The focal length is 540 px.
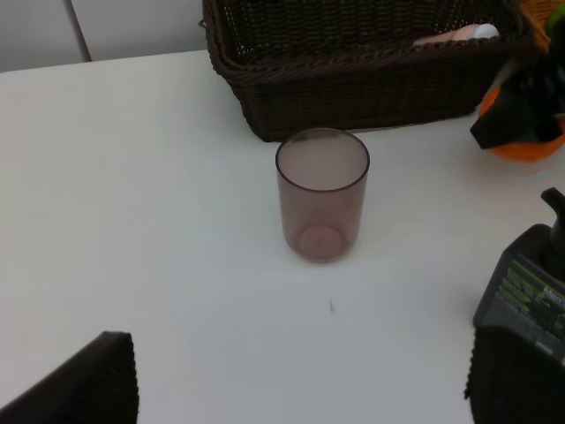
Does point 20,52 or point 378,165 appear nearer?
point 378,165

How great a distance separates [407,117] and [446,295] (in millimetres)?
203

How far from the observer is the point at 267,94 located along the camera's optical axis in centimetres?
48.9

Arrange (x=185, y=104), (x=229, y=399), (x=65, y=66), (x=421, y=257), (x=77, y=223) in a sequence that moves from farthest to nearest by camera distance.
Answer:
(x=65, y=66)
(x=185, y=104)
(x=77, y=223)
(x=421, y=257)
(x=229, y=399)

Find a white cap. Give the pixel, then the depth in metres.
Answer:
(485, 32), 0.512 metres

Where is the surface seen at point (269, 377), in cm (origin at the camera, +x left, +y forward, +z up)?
(0.9, 39.3, -12.2)

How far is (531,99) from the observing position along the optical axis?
38.9 cm

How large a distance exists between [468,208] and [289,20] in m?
0.306

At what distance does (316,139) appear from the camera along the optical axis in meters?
0.415

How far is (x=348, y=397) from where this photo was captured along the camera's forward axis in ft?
1.254

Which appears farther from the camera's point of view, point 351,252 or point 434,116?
point 434,116

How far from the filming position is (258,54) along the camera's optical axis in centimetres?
64.6

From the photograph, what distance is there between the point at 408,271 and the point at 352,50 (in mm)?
319

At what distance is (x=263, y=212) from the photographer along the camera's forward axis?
1.627 ft

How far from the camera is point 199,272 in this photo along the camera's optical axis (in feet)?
1.493

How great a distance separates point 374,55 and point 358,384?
0.900 ft

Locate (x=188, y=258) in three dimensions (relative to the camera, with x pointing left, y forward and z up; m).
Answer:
(0.082, 0.465, -0.042)

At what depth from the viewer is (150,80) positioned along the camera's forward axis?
63.2 cm
